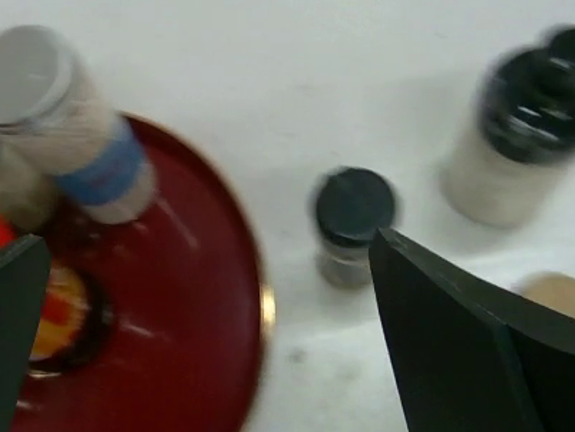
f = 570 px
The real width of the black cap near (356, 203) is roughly 0.037 m.
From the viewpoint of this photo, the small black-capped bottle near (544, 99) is 0.255 m away.
